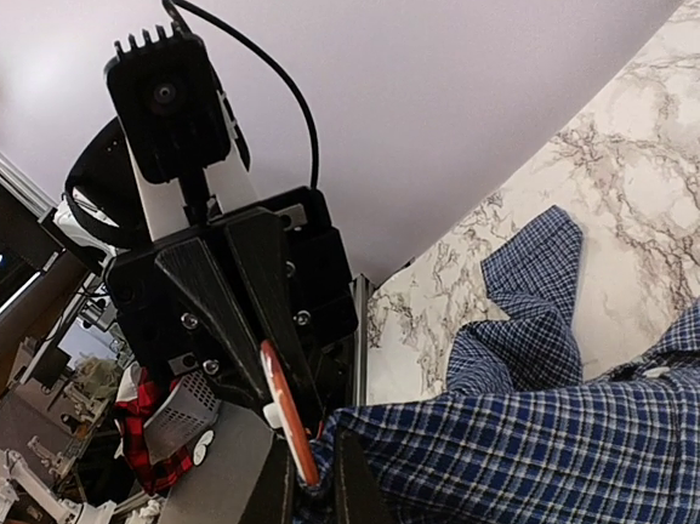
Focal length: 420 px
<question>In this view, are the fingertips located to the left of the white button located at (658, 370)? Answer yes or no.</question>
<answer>Yes.</answer>
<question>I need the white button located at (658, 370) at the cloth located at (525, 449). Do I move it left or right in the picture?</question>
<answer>left</answer>
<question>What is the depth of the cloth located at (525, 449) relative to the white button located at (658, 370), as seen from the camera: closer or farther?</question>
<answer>closer</answer>
